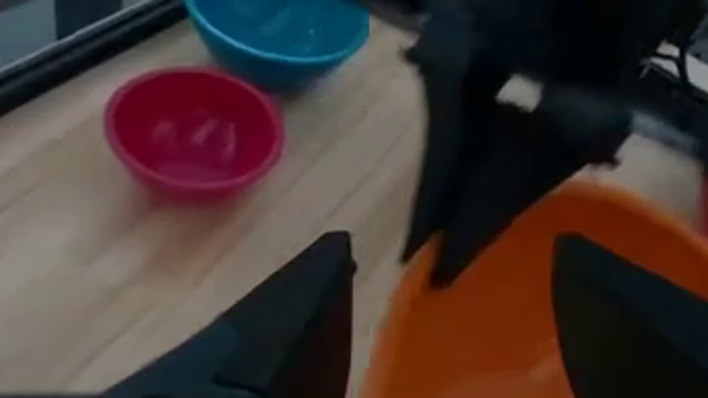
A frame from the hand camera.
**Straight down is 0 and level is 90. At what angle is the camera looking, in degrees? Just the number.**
41

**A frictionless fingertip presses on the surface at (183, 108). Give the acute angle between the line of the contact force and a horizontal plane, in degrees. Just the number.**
42

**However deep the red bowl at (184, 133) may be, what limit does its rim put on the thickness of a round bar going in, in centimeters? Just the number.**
10.7

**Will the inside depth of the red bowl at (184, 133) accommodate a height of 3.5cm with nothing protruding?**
yes

